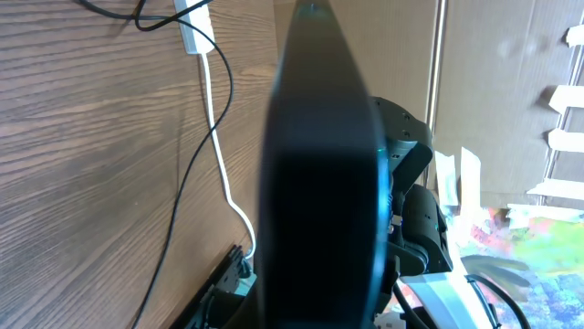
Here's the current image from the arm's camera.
**Has the spot at column 245, row 243 got more than 40 cm of space between it and the camera? Format: JSON**
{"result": true}

**whats closer to the camera the spot at column 442, row 310 or the spot at column 565, row 311
Format: JSON**
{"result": "spot at column 442, row 310"}

**Of the two, the spot at column 550, row 150 and the spot at column 198, row 279, which is closest to the camera? Format: JSON**
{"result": "spot at column 198, row 279"}

**Quick one: depth of the spot at column 409, row 196 (cm)? No need to be exact. Format: JSON**
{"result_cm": 29}

